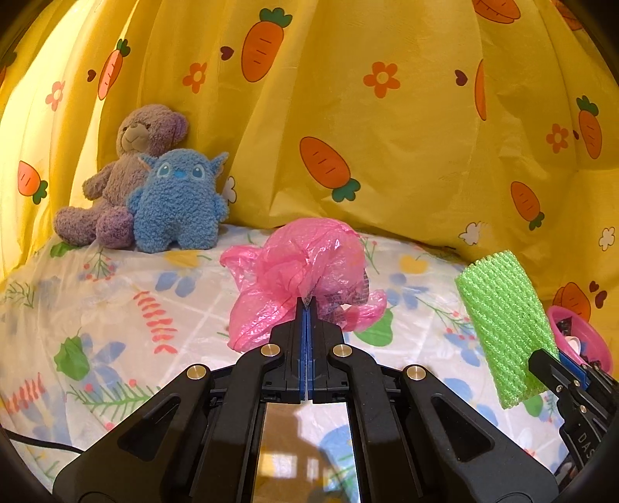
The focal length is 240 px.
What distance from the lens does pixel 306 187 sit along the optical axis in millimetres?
504

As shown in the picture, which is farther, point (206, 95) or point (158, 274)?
point (206, 95)

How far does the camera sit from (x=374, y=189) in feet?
1.575

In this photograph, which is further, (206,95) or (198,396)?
(206,95)

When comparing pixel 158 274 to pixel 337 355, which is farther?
pixel 158 274

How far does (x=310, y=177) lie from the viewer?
0.495 meters

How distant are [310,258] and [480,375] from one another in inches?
12.37

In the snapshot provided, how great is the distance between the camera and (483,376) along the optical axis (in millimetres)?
223

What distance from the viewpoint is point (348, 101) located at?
0.415m

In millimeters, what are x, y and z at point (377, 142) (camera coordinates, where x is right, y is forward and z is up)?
(143, 430, 210)

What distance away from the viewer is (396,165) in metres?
0.425

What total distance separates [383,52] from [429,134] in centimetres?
20.4

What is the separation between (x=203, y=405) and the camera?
0.183 ft

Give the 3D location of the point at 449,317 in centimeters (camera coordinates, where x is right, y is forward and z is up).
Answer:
(24.1, 33.3, -11.9)

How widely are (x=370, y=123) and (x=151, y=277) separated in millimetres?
490

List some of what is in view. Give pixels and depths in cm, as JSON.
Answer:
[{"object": "crinkly pink plastic bag", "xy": [306, 271], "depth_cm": 12.4}, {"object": "flowery sheet", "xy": [116, 310], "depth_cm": 23.6}]

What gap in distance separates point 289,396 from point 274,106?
399mm

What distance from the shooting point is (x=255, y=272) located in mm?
146
